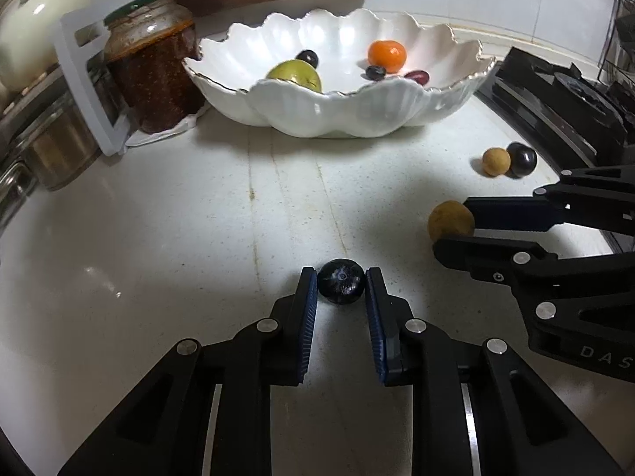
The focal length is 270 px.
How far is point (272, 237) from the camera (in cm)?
15.2
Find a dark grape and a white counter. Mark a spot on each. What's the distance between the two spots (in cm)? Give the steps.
Dark grape: pixel (340, 282), depth ~ 11.6 cm
White counter: pixel (169, 238), depth ~ 15.0 cm
Difference across the image ~ 11.3 cm
Depth difference = 15.0 - 11.6 = 3.4 cm
Distance = sqrt(difference across the image**2 + depth difference**2) = sqrt(11.3**2 + 3.4**2) = 11.8 cm
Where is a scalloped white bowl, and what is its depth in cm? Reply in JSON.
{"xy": [340, 116], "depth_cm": 15.0}
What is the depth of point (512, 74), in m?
0.26
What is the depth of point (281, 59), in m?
0.29
